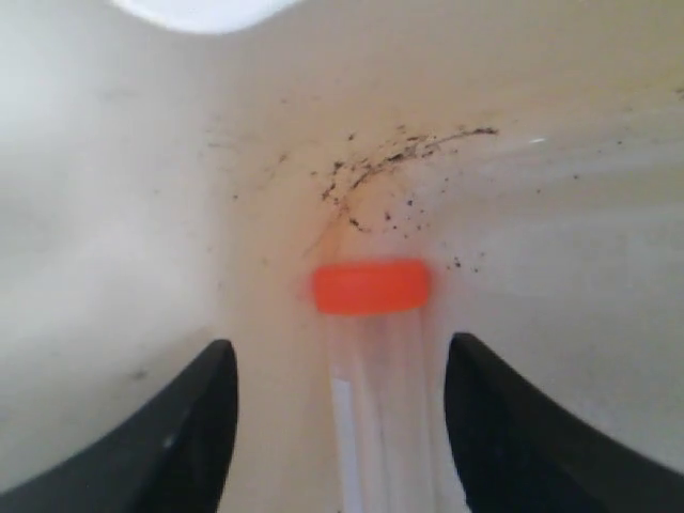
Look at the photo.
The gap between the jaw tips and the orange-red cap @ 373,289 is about 4 cm.
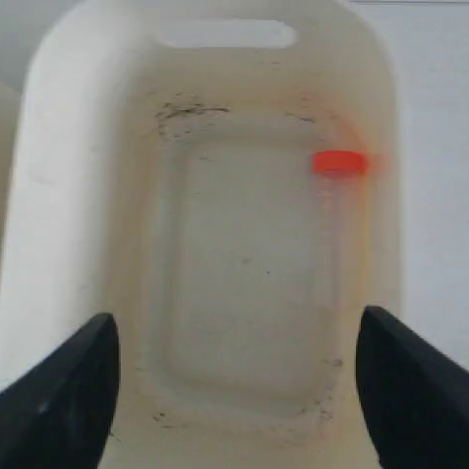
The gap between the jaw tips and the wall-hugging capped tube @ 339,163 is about 22 cm.
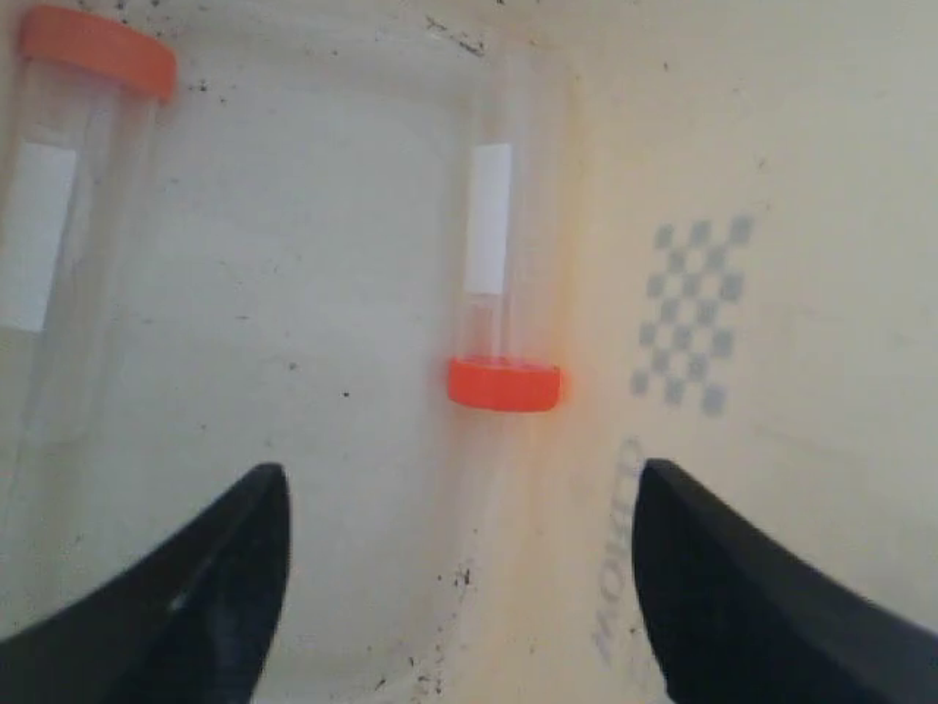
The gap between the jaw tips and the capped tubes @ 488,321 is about 11 cm.
